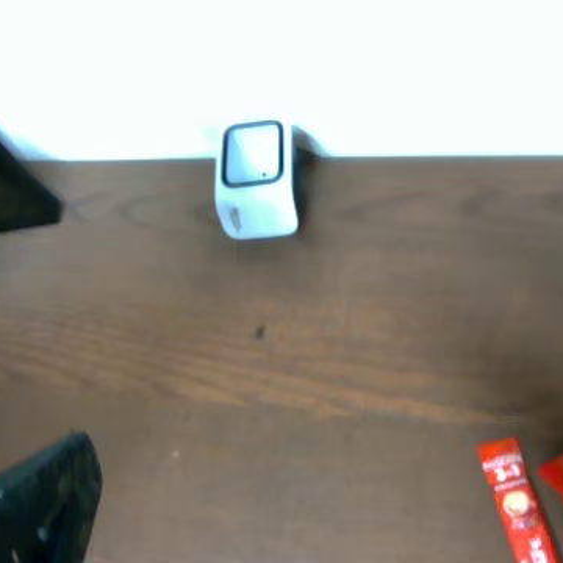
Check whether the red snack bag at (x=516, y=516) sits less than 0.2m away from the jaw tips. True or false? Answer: false
